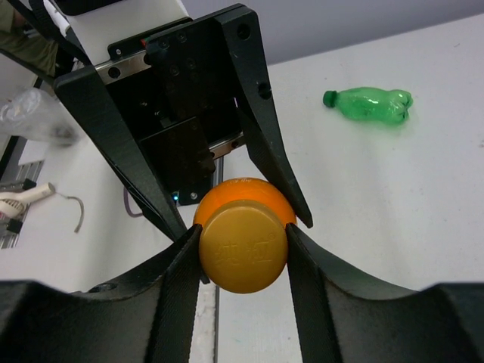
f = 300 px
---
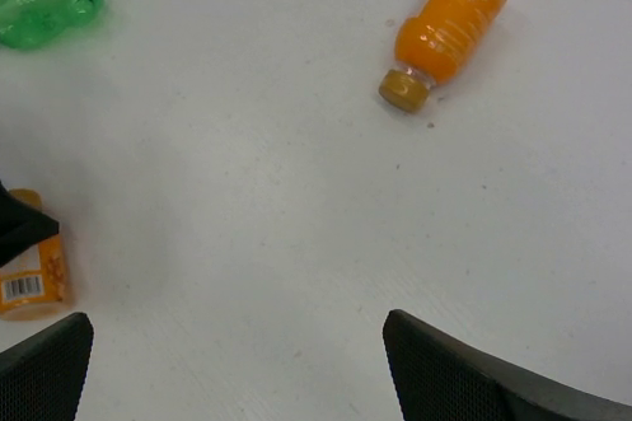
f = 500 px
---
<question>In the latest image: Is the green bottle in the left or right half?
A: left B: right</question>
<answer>A</answer>
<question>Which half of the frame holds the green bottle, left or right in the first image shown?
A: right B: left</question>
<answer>A</answer>
